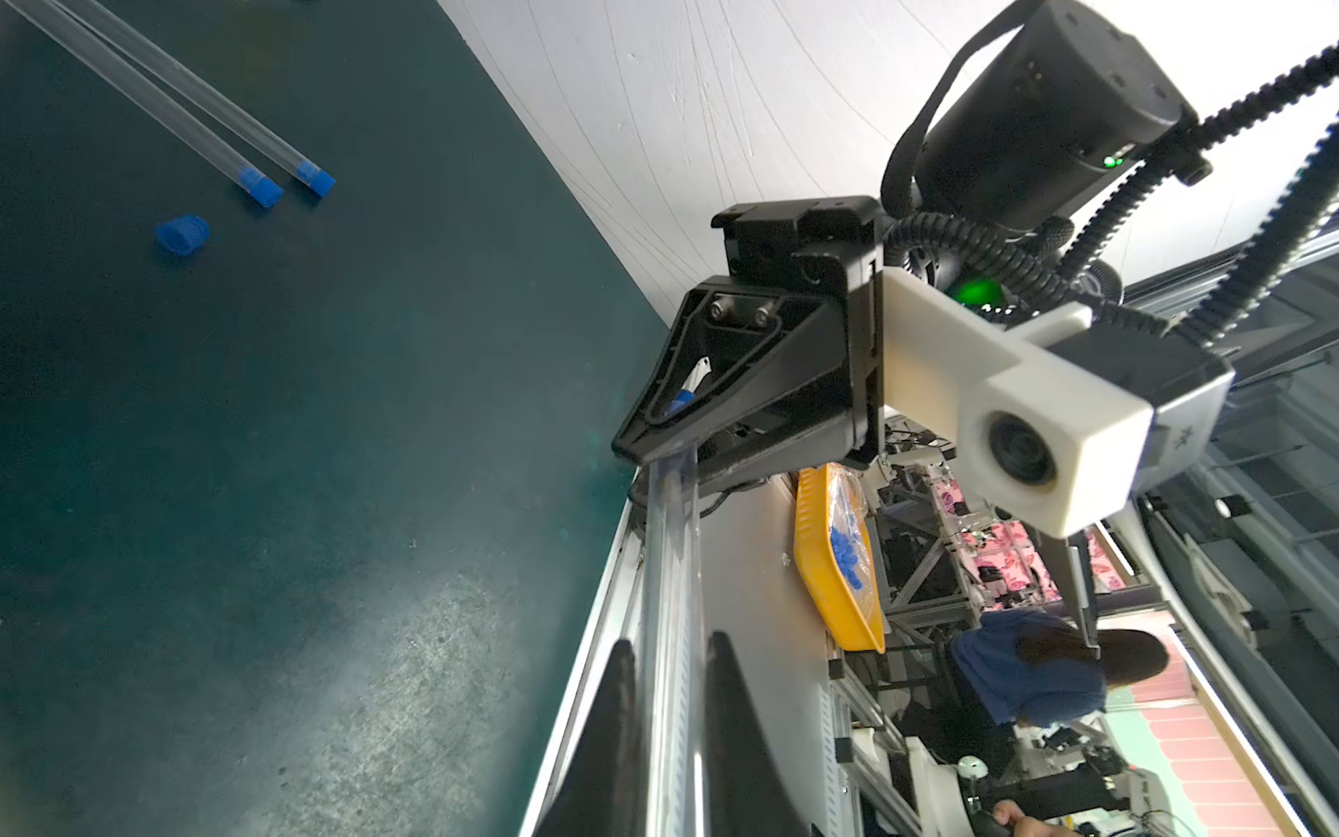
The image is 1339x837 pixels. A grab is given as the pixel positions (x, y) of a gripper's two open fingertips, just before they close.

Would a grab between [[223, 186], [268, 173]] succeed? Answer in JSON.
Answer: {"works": true}

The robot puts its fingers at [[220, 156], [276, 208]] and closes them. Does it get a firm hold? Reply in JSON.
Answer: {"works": false, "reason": "slips"}

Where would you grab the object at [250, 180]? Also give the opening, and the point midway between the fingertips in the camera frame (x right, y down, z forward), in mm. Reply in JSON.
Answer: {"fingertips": [[221, 189], [274, 176]], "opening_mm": 38, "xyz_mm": [-271, -136, 308]}

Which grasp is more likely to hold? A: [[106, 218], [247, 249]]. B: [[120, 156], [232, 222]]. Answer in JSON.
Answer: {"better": "A", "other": "misses"}

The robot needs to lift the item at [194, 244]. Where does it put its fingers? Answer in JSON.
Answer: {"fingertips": [[144, 210], [222, 262]]}

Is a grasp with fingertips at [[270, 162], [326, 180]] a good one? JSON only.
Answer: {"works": false, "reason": "slips"}

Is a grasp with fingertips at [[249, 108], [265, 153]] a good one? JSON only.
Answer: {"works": false, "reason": "slips"}

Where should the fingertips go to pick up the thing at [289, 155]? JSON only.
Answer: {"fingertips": [[275, 178], [320, 164]]}

